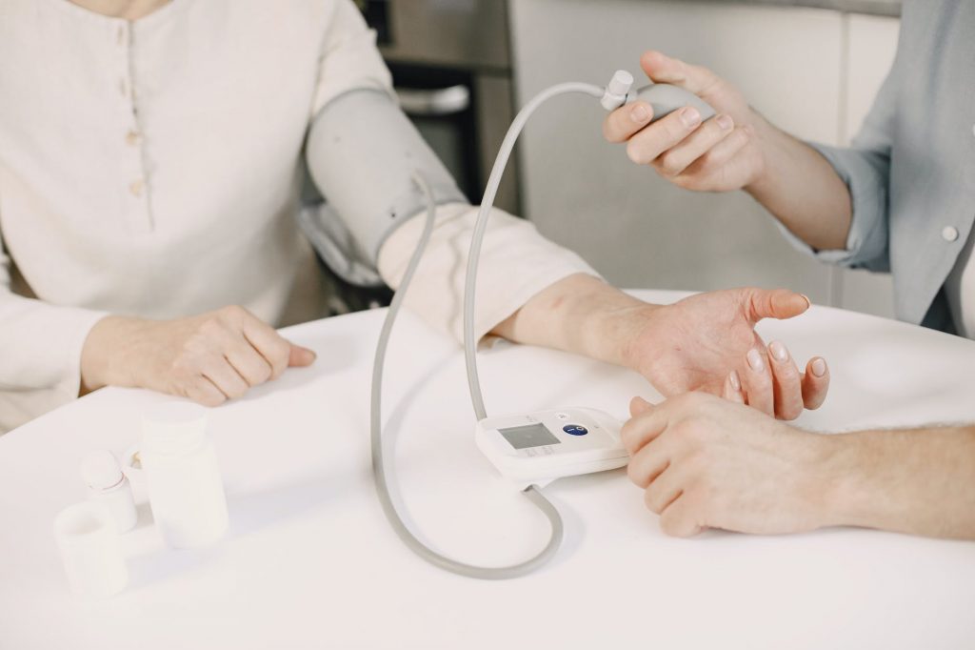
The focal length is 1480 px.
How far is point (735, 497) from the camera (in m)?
0.931
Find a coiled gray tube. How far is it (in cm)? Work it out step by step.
Position in the image: (381, 457)
Edge pixels: (413, 176), (478, 578)
Size in the image = sqrt((478 - 413)^2 + (578 - 176)^2) = 407 px
True size ≈ 26.3 cm
Distance from the camera = focal length * true size / size in the image = 1480 * 26.3 / 407 = 95.6 cm
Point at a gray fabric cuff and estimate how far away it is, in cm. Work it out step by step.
Position in the image: (864, 210)
Edge pixels: (855, 267), (858, 151)
Size in the image = sqrt((858 - 855)^2 + (267 - 151)^2) = 116 px
True size ≈ 10.7 cm
Distance from the camera = focal length * true size / size in the image = 1480 * 10.7 / 116 = 136.5 cm
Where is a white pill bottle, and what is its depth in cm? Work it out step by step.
Position in the image: (183, 475)
Edge pixels: (169, 402), (198, 544)
Size in the image = sqrt((198 - 169)^2 + (544 - 402)^2) = 145 px
True size ≈ 9.3 cm
Distance from the camera = focal length * true size / size in the image = 1480 * 9.3 / 145 = 94.9 cm
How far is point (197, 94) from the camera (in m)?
1.362
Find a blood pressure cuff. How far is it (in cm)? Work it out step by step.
Position in the image: (368, 174)
Edge pixels: (348, 278), (379, 91)
Size in the image = sqrt((379 - 348)^2 + (278 - 91)^2) = 190 px
True size ≈ 17.6 cm
Distance from the camera = focal length * true size / size in the image = 1480 * 17.6 / 190 = 137.1 cm
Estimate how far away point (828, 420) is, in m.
1.049
